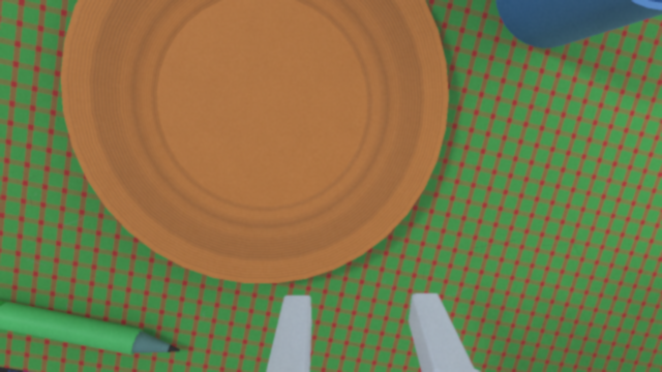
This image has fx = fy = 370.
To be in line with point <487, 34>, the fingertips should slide 0.101 m to the right.
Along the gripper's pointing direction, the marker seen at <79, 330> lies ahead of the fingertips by 0.096 m.
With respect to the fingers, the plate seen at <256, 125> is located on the left.
